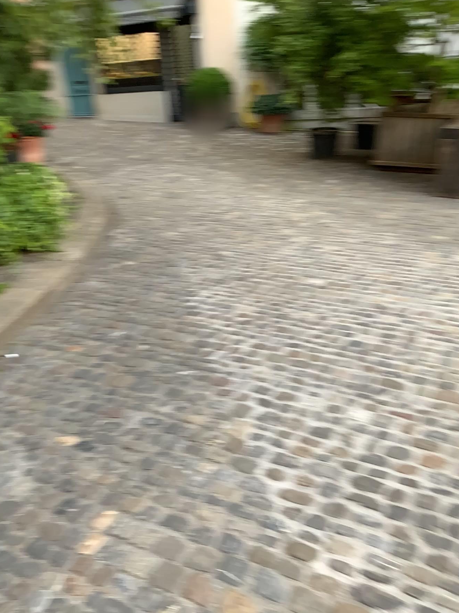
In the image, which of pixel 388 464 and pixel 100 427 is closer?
pixel 388 464

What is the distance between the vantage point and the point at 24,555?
1883 millimetres

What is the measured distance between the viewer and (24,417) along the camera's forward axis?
8.80ft

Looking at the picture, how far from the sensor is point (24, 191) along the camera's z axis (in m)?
4.43

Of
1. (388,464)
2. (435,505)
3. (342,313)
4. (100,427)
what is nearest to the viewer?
(435,505)

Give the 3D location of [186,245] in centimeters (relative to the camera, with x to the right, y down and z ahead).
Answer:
(-38, -53, 487)

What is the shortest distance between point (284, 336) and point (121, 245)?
7.35 ft

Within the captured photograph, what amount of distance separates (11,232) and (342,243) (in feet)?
8.81

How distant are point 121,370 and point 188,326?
1.96 feet

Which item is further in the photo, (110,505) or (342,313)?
(342,313)

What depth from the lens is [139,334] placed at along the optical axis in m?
3.41

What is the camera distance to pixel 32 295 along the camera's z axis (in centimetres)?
388

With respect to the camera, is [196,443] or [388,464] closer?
[388,464]

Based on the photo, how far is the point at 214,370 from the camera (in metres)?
2.95

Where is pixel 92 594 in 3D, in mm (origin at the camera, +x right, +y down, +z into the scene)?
(-425, 893, 1713)

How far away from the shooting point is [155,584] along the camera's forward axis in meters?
1.73

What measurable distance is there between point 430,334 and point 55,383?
2131 millimetres

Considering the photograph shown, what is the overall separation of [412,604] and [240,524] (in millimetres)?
601

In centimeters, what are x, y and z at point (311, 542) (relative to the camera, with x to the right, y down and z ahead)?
(27, 80, 187)

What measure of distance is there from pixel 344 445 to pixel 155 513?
2.74 ft

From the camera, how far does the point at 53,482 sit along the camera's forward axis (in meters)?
2.22

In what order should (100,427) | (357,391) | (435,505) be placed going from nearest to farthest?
(435,505) → (100,427) → (357,391)

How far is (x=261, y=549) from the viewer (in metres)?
1.84
